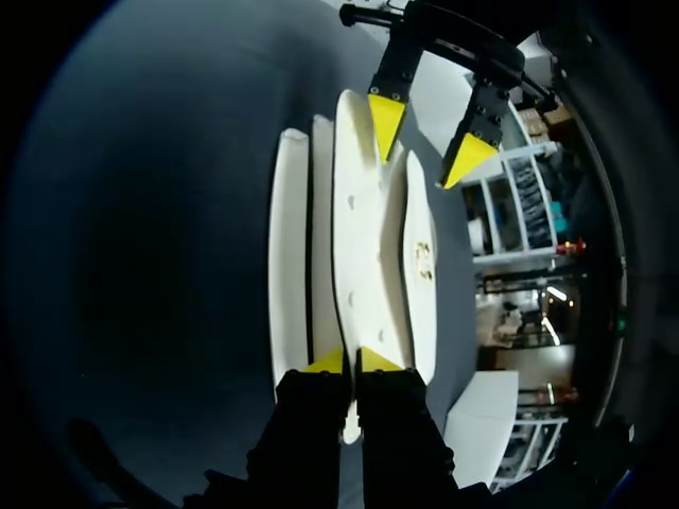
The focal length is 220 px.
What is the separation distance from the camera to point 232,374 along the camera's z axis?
3.94 inches

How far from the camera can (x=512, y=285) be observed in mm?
2181

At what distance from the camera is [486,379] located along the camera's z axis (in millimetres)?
491

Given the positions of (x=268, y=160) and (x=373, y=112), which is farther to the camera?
(x=268, y=160)

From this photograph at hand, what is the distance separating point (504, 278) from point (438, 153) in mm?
2544

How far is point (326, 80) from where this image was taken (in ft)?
0.614

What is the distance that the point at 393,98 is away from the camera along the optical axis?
0.092 metres

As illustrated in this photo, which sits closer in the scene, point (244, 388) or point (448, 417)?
point (244, 388)

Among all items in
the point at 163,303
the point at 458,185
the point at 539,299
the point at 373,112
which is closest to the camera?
the point at 163,303

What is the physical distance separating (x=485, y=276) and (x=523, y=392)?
1758 millimetres

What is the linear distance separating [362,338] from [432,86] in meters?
0.511

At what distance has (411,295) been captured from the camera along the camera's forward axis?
13.6 centimetres

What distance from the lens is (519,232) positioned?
2.022 meters

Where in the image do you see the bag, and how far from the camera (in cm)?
(362,244), 11.6 cm

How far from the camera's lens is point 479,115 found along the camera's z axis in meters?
0.089

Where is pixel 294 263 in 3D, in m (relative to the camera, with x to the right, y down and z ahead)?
(-0.035, 0.000, 0.138)

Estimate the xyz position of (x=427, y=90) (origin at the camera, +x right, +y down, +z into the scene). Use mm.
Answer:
(165, -373, 360)

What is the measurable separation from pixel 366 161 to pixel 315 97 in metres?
0.120
